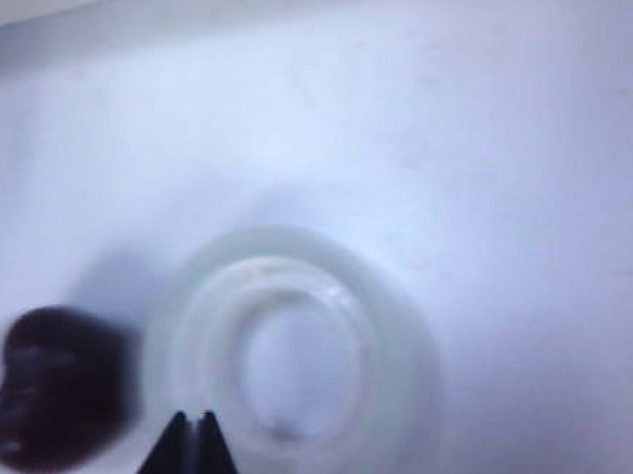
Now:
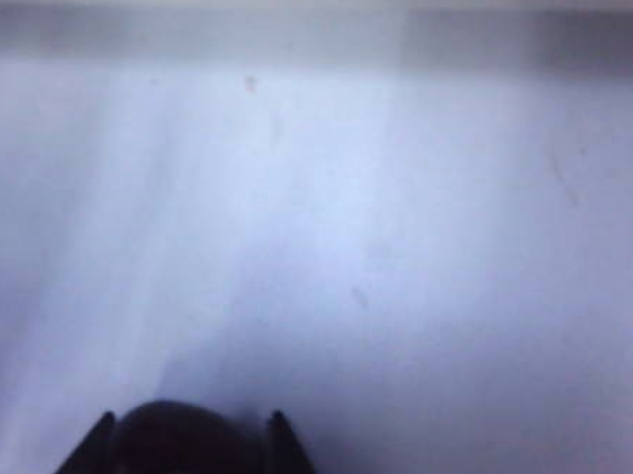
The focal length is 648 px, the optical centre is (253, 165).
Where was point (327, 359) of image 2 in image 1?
[152, 271]
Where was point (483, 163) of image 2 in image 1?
[247, 95]
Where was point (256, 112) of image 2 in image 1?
[84, 96]
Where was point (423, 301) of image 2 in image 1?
[215, 211]
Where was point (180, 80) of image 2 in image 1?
[29, 86]
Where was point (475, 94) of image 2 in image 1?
[236, 45]
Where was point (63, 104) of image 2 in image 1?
out of view
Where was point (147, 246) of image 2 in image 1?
[18, 217]
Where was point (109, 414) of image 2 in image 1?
on the gripper
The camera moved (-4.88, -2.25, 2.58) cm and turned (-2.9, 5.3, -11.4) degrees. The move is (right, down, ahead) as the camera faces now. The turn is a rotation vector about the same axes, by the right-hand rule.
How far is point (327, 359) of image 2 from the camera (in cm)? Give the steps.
Match in image 1: (152, 271)
Lens distortion: small
Corrected for the turn = (152, 271) rotated by (2.9, -5.3, 11.4) degrees = (75, 211)
Shift in x = 75 - 327 = -252 px
Pixels from centre = 75 - 253 = -178 px
Depth = (focal length · move right - pixels from centre · move ahead) / shift = (648 · (-4.88) - (-178) · 2.58) / (-252) = (-3162.24 - (-459.24)) / (-252) = -2703 / (-252) = 10.7 cm
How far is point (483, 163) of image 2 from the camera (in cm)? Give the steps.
Match in image 1: (247, 95)
Lens distortion: small
Corrected for the turn = (247, 95) rotated by (2.9, -5.3, 11.4) degrees = (204, 56)
Shift in x = 204 - 483 = -279 px
Pixels from centre = 204 - 253 = -49 px
Depth = (focal length · move right - pixels from centre · move ahead) / shift = (648 · (-4.88) - (-49) · 2.58) / (-279) = (-3162.24 - (-126.42)) / (-279) = -3035.82 / (-279) = 10.9 cm
